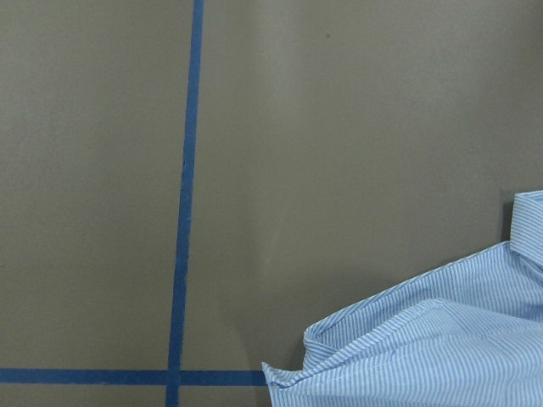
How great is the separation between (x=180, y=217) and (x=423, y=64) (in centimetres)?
24.2

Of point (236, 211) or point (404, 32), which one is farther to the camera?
point (404, 32)

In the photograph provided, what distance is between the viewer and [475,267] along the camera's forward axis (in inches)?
11.02

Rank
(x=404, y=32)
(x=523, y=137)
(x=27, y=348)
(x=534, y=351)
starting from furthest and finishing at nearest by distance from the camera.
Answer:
1. (x=404, y=32)
2. (x=523, y=137)
3. (x=27, y=348)
4. (x=534, y=351)

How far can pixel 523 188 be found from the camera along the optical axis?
30.1 cm

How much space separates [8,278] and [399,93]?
0.346m

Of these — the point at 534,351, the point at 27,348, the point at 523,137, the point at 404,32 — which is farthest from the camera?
the point at 404,32

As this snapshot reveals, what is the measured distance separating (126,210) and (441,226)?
244 mm

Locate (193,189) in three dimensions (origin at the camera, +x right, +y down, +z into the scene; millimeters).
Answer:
(-63, -13, 316)

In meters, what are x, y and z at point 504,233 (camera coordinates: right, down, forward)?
(0.172, 0.021, 0.292)

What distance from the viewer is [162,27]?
36.6cm

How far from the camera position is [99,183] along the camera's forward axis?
0.323m

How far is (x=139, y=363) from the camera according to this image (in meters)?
0.280

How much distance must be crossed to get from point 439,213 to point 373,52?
0.152 meters

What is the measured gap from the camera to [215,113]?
0.336 m

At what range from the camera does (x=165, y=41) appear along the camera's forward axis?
1.186ft

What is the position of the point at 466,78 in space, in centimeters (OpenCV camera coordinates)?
(16.4, -10.8, 33.3)

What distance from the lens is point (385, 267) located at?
0.952ft

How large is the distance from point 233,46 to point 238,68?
0.024m

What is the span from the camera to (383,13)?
35.7cm

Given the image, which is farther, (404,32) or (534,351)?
(404,32)

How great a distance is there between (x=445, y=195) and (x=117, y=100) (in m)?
0.285

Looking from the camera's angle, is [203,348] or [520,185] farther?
[520,185]
